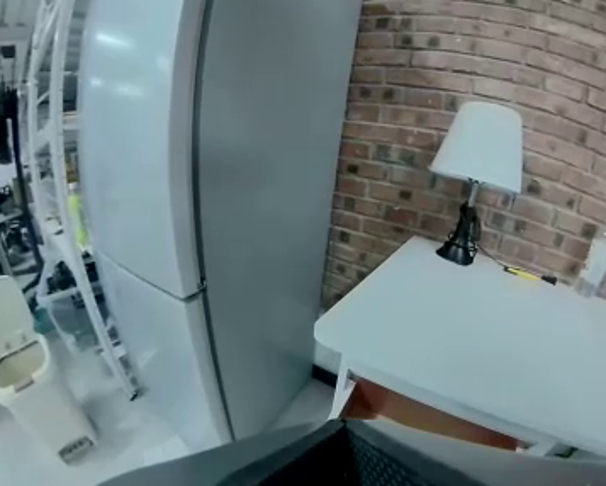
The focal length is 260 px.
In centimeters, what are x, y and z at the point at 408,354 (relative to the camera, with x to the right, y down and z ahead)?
(11.5, 12.1, 24.8)

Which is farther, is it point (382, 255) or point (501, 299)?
point (382, 255)

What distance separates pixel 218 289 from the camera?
498mm

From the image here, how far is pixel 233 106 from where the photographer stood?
423mm

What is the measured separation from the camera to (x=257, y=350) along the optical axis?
0.660 metres

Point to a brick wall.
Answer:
(593, 68)

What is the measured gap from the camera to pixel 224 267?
1.645 ft

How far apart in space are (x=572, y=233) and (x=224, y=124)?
86.8 cm

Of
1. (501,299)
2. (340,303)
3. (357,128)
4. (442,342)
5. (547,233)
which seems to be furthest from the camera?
(357,128)

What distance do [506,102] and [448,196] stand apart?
1.012 ft

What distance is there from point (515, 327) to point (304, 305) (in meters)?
0.636

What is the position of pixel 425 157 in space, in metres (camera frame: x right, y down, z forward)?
(0.346, -0.261, 0.696)

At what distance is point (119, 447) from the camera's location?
67.2 cm

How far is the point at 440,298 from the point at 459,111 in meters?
0.427

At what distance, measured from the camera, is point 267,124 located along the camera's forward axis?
50.2 cm

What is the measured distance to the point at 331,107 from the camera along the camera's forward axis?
0.674 meters

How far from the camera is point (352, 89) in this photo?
773mm

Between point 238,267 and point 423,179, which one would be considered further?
point 423,179
